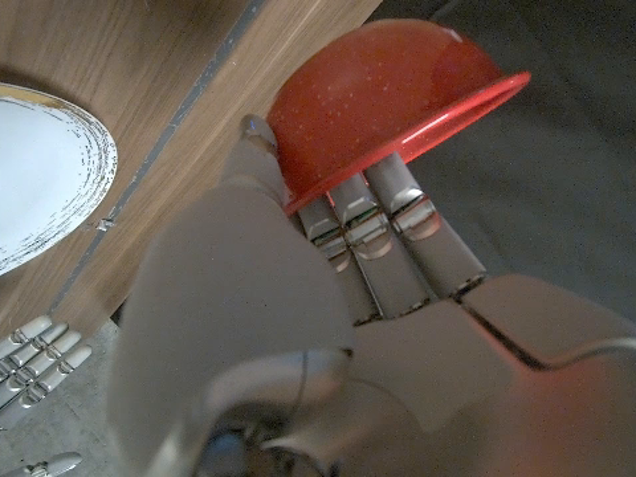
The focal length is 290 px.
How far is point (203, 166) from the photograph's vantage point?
0.491m

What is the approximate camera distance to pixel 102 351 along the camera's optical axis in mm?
885

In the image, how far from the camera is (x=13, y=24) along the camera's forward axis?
17.5 cm

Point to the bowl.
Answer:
[384, 86]

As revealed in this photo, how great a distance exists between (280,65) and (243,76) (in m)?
0.064

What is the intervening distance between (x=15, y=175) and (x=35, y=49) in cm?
11.5

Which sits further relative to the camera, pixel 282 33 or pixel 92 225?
pixel 92 225

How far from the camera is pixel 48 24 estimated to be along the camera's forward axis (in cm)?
18.6

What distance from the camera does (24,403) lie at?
0.307 meters

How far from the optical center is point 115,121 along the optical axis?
0.936ft

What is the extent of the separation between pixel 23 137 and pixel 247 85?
0.235 meters

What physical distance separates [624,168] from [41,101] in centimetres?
70.6

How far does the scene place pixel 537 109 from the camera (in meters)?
0.463

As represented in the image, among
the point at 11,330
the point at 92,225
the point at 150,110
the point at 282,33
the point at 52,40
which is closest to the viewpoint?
the point at 52,40

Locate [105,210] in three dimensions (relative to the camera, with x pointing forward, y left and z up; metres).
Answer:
(0.394, 0.279, 0.034)

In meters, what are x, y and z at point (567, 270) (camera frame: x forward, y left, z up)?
(0.513, -0.444, -0.053)

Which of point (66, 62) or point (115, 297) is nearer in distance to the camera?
point (66, 62)

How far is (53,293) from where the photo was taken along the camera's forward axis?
0.491m
